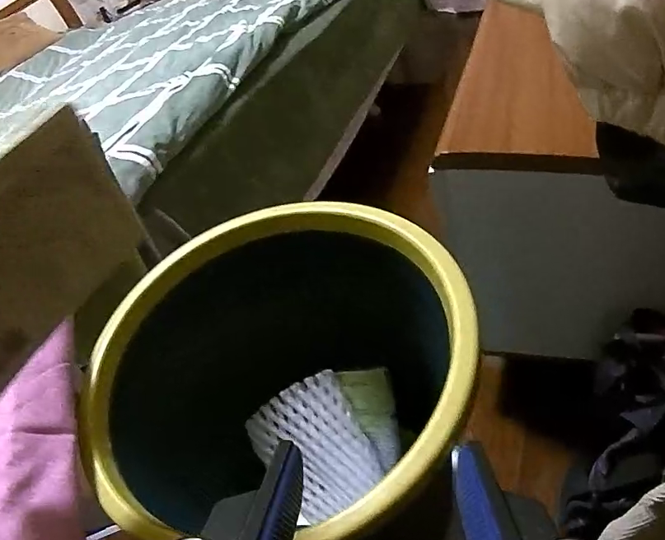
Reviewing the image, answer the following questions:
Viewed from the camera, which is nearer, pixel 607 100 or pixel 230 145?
pixel 607 100

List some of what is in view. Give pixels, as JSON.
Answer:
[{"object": "white foam net", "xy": [334, 444]}]

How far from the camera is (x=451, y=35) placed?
2396 mm

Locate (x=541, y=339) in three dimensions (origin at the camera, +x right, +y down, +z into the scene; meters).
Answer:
(0.313, 0.100, 0.709)

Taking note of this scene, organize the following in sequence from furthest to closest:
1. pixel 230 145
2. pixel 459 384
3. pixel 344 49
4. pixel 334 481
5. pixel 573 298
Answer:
pixel 344 49 > pixel 230 145 > pixel 573 298 > pixel 334 481 > pixel 459 384

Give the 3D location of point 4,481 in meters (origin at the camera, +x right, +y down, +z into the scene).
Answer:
(-0.159, 0.093, 0.188)

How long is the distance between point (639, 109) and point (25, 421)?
31.6cm

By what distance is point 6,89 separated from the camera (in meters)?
1.946

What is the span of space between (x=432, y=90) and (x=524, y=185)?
161.0 centimetres

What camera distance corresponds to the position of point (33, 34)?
7.355 feet

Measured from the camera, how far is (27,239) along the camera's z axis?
171 mm

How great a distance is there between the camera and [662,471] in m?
0.465

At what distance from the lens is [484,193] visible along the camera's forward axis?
573 mm

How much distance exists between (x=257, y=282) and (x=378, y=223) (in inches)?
4.06

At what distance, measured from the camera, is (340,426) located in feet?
1.159

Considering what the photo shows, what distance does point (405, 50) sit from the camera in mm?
2292

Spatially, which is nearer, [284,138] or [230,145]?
[230,145]

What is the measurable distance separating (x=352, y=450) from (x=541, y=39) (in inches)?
29.62
